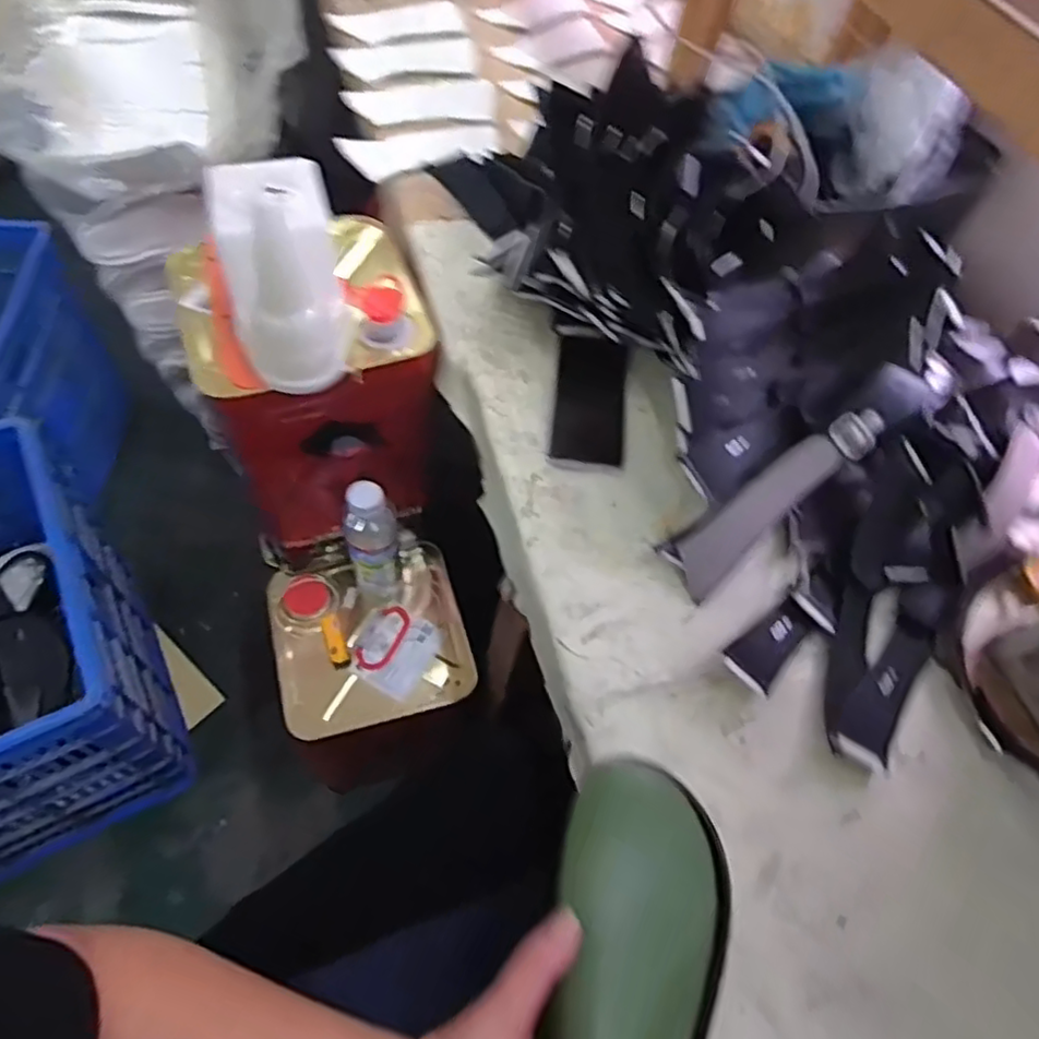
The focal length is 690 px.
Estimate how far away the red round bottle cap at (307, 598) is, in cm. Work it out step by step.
Edge pixels: (281, 598), (332, 597)
Real size: about 6.8 cm
Size in the image = sqrt((332 - 281)^2 + (598 - 597)^2) = 51 px
Distance from the camera = focal length * real size / size in the image = 690 * 6.8 / 51 = 92.0 cm
